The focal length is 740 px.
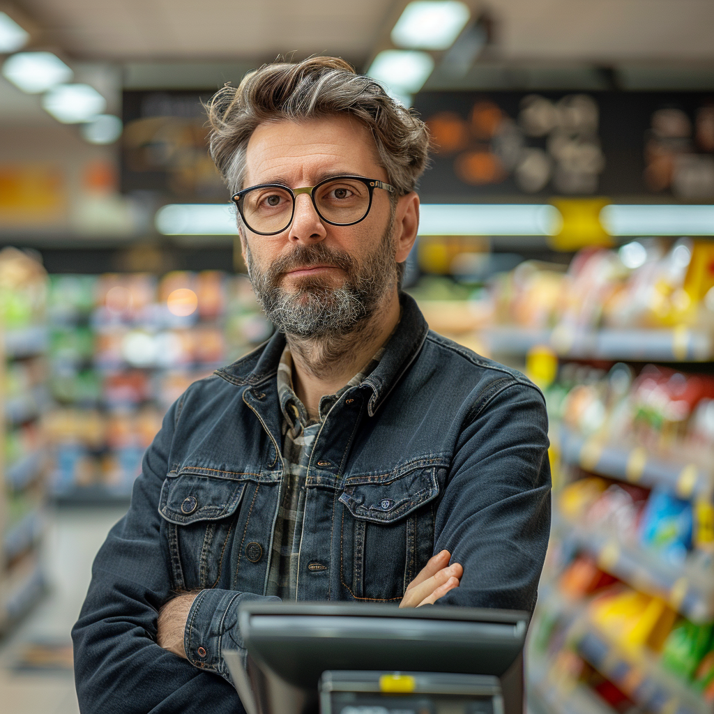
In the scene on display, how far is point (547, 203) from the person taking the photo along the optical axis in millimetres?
4922

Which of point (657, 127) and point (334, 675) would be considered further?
point (657, 127)

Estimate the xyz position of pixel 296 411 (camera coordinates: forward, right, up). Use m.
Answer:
(1.57, -0.13, -0.11)

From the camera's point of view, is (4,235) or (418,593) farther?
(4,235)

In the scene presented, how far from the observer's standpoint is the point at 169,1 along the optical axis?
4453 millimetres

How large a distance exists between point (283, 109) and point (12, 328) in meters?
4.49

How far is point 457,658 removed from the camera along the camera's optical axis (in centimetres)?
72

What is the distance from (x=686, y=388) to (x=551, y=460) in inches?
45.1

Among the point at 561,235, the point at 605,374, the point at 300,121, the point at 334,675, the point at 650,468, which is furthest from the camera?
the point at 561,235

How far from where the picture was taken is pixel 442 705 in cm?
70

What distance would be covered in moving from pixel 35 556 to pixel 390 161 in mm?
5138

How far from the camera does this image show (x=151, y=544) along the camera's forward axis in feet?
4.98

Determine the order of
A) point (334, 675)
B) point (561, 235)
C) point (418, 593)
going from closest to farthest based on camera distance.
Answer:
1. point (334, 675)
2. point (418, 593)
3. point (561, 235)

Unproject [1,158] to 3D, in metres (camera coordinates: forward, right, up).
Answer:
(8.64, -4.14, 2.31)

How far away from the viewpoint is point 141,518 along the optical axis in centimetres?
157

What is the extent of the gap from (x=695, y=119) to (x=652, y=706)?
365 cm

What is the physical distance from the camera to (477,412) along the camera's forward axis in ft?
4.62

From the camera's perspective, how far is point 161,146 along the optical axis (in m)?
4.73

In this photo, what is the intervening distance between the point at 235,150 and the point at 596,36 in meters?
4.35

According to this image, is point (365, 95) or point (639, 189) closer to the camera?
point (365, 95)

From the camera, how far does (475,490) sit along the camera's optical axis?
130 centimetres

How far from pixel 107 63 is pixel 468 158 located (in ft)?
9.12

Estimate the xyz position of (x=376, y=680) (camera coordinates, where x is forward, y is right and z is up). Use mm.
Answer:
(712, 19, -311)
